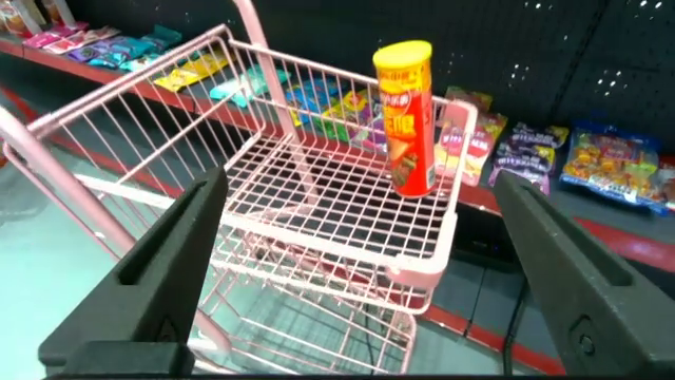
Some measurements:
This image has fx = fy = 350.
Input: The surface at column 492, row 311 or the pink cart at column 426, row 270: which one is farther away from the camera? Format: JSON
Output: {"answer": "surface at column 492, row 311"}
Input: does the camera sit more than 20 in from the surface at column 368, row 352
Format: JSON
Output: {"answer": true}
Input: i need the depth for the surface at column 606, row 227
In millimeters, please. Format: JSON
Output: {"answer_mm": 598}
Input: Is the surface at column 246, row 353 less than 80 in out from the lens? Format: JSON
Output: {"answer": true}
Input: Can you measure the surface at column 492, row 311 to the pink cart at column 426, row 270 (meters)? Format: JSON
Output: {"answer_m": 0.749}
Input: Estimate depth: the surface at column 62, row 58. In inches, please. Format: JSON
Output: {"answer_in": 45.4}
